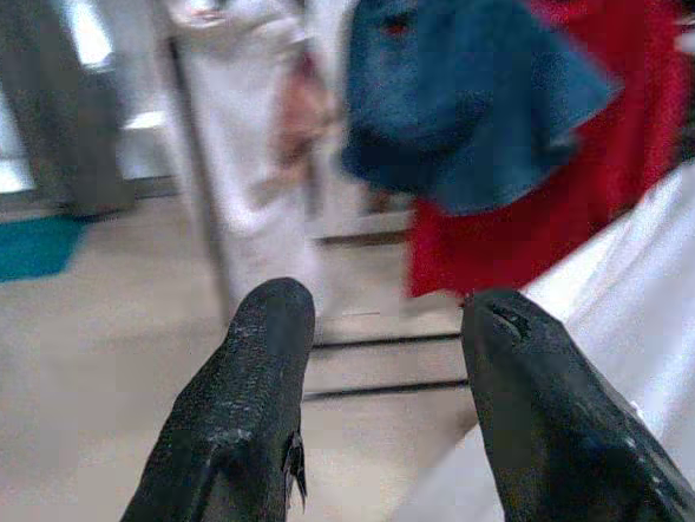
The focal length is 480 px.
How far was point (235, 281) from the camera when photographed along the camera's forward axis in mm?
874

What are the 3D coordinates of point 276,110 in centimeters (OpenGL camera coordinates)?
(-8.7, 18.2, -58.1)

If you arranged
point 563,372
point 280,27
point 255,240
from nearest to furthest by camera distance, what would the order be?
point 563,372 < point 280,27 < point 255,240

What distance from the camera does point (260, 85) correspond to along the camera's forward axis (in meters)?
0.633

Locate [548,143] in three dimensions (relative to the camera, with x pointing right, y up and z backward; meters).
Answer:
(0.259, 0.152, -0.620)

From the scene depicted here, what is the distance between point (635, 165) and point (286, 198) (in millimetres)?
497

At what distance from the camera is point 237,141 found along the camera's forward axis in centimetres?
71.1

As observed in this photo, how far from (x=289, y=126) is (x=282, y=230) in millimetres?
200

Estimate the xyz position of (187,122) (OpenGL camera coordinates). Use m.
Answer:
(-0.238, 0.205, -0.707)

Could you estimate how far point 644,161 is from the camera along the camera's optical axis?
0.658 meters

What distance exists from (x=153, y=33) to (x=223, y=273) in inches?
15.77

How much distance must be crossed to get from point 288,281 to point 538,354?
0.051 meters

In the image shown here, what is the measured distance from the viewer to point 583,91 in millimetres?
589

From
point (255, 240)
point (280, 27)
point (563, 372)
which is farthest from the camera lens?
point (255, 240)

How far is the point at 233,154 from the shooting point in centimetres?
72.9

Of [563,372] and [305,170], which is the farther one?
[305,170]

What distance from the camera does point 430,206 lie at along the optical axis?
89.9cm

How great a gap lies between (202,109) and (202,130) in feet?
0.105

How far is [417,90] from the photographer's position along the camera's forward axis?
0.667 meters

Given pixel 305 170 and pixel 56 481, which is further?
pixel 56 481

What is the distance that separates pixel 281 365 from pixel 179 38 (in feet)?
2.277

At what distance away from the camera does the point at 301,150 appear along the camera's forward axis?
0.600 m

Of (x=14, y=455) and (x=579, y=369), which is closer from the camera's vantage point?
(x=579, y=369)
